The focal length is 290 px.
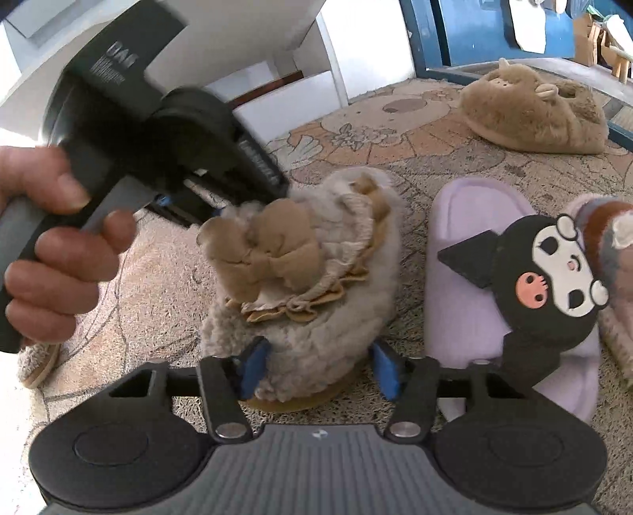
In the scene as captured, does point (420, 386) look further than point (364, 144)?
No

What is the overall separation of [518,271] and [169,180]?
0.570 ft

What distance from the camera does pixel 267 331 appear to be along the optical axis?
148mm

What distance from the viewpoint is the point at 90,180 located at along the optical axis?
9.3 cm

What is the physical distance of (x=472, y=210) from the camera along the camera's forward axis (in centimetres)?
20.0

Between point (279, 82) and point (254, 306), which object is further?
point (279, 82)

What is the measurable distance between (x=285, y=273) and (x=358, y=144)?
0.304 m

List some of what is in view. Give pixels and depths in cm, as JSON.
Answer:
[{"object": "tan bow", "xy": [273, 254], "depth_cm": 14.0}, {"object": "brown bear slipper", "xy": [534, 115], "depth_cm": 22.4}, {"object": "black cartoon charm", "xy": [554, 277], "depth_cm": 10.1}, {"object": "lilac slide", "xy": [467, 246], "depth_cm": 13.1}]

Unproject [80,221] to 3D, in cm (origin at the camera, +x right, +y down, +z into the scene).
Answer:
(-10.3, -2.3, 9.5)

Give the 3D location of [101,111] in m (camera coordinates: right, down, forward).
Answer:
(-0.087, -0.065, 0.080)

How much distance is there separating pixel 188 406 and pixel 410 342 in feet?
0.544

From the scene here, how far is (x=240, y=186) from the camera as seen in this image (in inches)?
5.60

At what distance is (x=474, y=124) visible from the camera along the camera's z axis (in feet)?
0.953

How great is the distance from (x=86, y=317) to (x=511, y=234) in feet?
1.515

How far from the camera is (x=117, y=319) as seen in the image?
0.285 metres

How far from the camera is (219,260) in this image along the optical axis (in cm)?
14.1

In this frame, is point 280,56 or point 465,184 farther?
point 280,56

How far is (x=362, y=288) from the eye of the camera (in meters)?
0.149
